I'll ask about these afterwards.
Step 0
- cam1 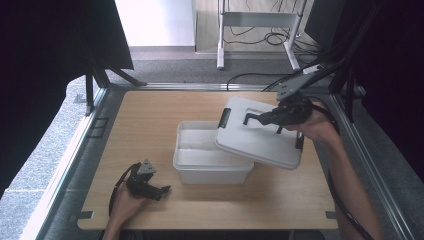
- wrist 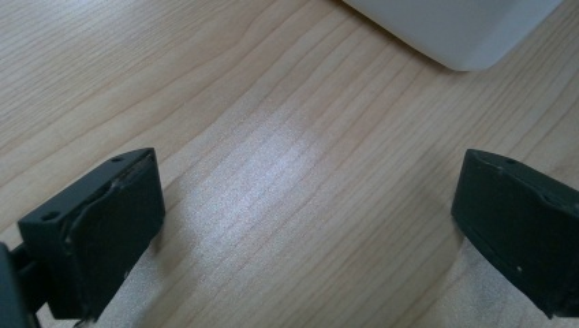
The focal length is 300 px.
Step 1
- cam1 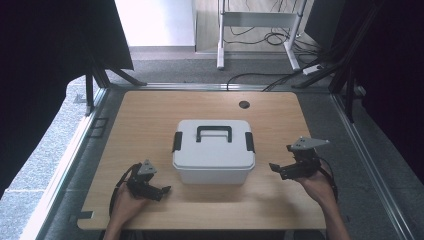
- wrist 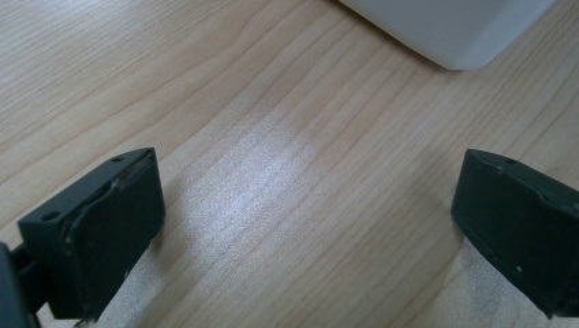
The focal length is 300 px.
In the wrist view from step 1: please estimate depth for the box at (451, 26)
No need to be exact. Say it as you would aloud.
Ten centimetres

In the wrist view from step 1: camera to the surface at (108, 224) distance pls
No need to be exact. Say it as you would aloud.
Six centimetres

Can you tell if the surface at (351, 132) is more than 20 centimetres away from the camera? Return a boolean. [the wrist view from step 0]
False

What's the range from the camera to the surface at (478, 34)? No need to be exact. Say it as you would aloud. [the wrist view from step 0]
Ten centimetres

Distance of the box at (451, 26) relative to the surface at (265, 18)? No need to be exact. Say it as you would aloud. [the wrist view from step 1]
Seven centimetres

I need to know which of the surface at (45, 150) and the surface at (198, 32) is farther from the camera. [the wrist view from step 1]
The surface at (198, 32)

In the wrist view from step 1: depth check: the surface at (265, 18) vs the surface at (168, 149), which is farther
The surface at (265, 18)

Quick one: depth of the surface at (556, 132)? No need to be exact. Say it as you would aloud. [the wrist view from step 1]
Eleven centimetres

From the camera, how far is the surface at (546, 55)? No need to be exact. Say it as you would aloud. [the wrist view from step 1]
Thirteen centimetres

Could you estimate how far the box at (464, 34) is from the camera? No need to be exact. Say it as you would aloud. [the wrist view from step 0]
Ten centimetres

